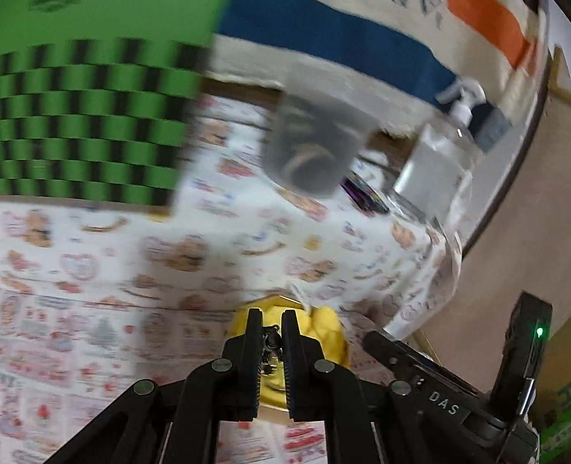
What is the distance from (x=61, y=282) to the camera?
0.523 ft

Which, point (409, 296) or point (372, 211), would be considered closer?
point (372, 211)

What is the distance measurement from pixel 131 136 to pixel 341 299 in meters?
0.285

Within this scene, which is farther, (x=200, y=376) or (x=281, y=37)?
(x=281, y=37)

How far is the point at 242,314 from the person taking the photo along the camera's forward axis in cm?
21.8

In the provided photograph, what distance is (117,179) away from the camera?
114 mm

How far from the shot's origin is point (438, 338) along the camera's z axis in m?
0.342

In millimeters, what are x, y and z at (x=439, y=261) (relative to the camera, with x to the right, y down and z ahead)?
(228, 38, 320)

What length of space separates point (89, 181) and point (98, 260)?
0.278 feet

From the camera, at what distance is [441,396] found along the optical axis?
10.4 centimetres

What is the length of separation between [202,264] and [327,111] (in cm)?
15.7

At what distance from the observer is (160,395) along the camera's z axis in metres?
0.059

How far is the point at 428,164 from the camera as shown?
28.2 cm

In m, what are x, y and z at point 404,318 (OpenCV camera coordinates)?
(0.222, 0.155, 0.408)

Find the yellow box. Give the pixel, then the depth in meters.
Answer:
(327, 330), 0.235 meters

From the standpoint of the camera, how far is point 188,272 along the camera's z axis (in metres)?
0.200

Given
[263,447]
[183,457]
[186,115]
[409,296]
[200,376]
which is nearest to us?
[183,457]

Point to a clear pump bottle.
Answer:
(437, 154)

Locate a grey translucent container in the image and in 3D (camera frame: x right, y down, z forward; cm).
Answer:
(310, 142), at (2.0, -7.1, 19.0)

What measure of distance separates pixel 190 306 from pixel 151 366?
0.076 m
